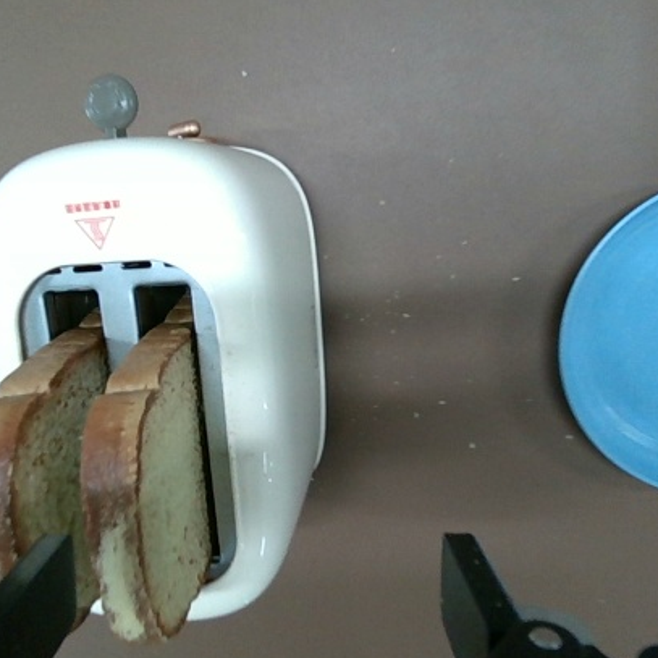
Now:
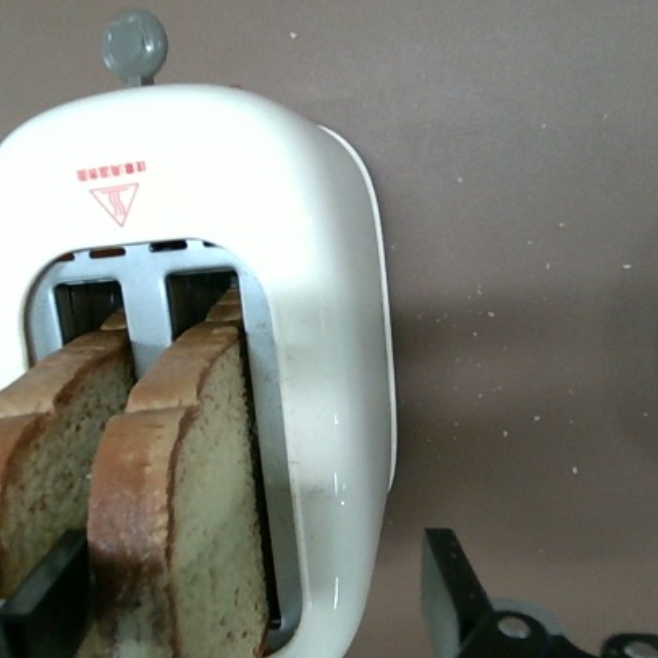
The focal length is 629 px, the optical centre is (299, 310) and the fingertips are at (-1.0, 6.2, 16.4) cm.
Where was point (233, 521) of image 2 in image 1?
[183, 477]
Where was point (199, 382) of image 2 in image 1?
[160, 371]
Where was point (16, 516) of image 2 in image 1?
[24, 467]
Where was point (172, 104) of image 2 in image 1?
[141, 155]
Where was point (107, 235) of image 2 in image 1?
[88, 255]
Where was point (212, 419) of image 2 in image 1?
[169, 399]
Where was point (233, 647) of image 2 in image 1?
[182, 568]
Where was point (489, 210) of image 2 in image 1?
[405, 229]
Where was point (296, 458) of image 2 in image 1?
[233, 429]
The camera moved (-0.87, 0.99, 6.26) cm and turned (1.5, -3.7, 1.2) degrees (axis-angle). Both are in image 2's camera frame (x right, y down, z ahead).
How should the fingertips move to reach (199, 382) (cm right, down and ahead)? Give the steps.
Match in image 1: (160, 371)
Lens distortion: small
Without the rotation = (160, 371) rotated by (-1.5, 3.7, -1.2) degrees = (203, 389)
Parallax in y = 389 − 382 = 7 px, too small to triangulate
Depth ≈ 16.9 cm
Right of the camera = (x − centre x) × depth ÷ focal length = (199 − 299) × 16.9 ÷ 629 = -2.7 cm
Down from the camera = (y − centre y) × depth ÷ focal length = (382 − 310) × 16.9 ÷ 629 = 1.9 cm
From the fingertips = (right, down, depth) − fingertips = (-2.7, 1.9, 16.9) − (-1.0, 6.2, 16.4) = (-1.7, -4.3, 0.5) cm
Is that point where the fingertips would close? no
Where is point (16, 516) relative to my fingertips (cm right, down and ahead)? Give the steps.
Match in image 1: (24, 467)
Lens distortion: small
Without the rotation = (24, 467) rotated by (-1.5, 3.7, -1.2) degrees = (73, 486)
Parallax in x = 73 − 16 = 57 px
Pixels from centre = 73 − 299 = -226 px
Depth = (focal length × move right − pixels from centre × move ahead) ÷ parallax = (629 × (-0.87) − (-226) × 6.26) ÷ 57 = (-547.23 − (-1414.76)) ÷ 57 = 867.53 ÷ 57 = 15.2 cm
Right of the camera = (x − centre x) × depth ÷ focal length = (16 − 299) × 15.2 ÷ 629 = -6.8 cm
Down from the camera = (y − centre y) × depth ÷ focal length = (516 − 310) × 15.2 ÷ 629 = 5.0 cm
From the fingertips = (right, down, depth) − fingertips = (-6.8, 5.0, 15.2) − (-1.0, 6.2, 16.4) = (-5.8, -1.2, -1.2) cm
Is that point where the fingertips would close? no
